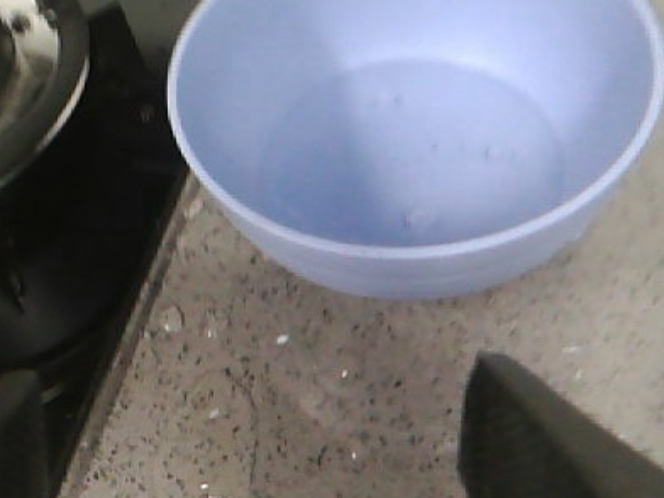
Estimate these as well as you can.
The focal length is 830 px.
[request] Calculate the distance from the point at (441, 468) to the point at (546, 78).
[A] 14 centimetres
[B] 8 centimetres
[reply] [A]
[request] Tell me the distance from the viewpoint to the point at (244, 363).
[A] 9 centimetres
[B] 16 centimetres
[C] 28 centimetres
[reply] [C]
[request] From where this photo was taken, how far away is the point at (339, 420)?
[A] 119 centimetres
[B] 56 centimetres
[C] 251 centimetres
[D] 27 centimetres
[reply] [D]
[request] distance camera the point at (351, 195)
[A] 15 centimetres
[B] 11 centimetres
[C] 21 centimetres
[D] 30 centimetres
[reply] [D]
